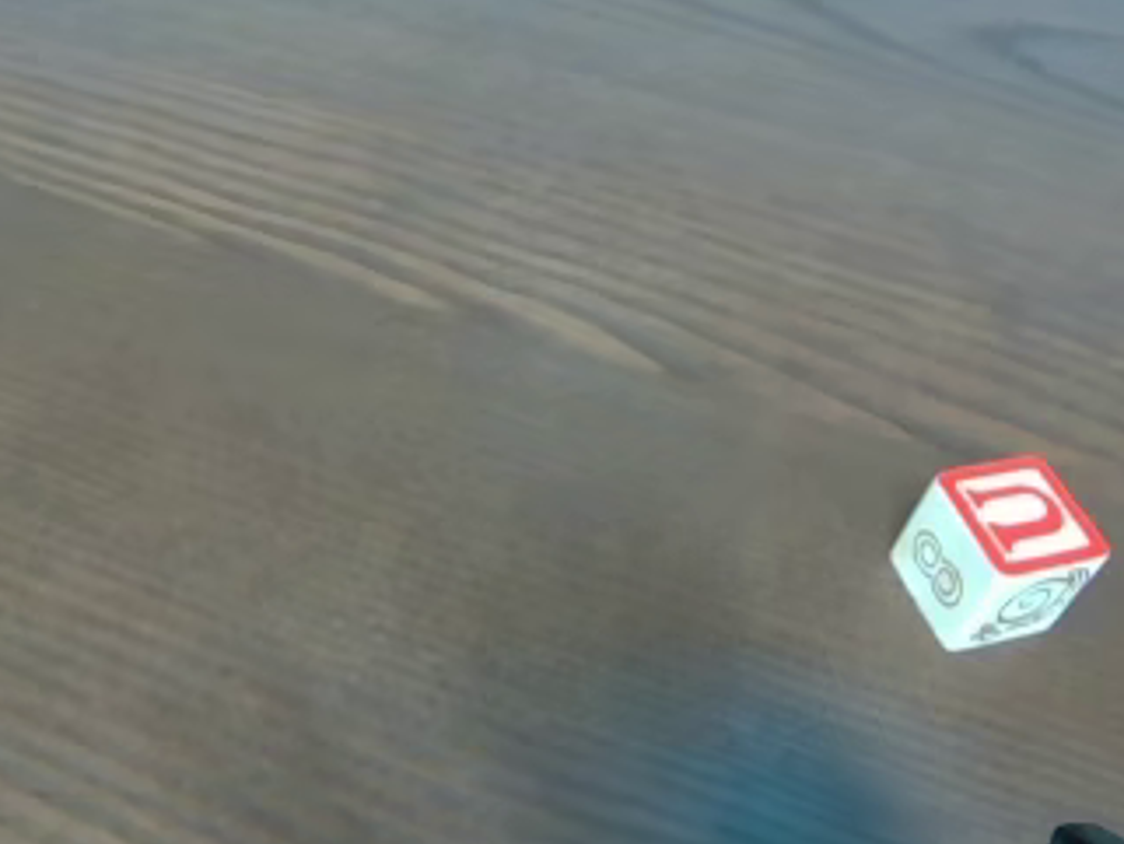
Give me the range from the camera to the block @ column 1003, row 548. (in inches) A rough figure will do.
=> Judging by eye, the block @ column 1003, row 548 is 10 inches from the camera.
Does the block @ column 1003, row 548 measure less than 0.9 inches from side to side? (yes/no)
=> no
